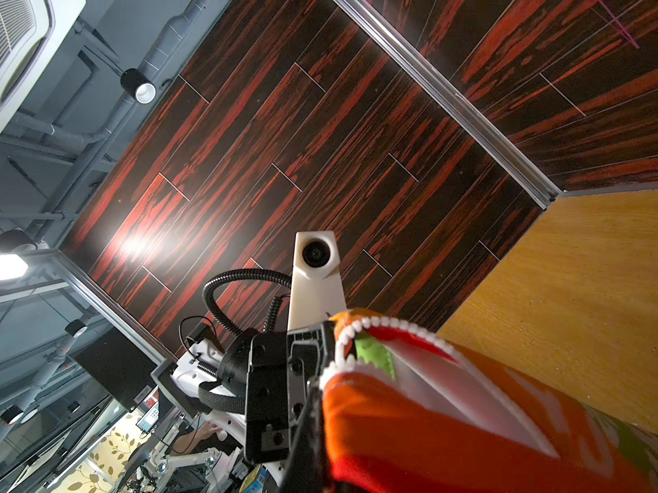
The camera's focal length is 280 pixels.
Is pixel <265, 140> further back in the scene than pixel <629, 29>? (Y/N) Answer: Y
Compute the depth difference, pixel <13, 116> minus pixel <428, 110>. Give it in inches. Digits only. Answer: 37.2
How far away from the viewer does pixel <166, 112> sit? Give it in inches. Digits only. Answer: 29.6
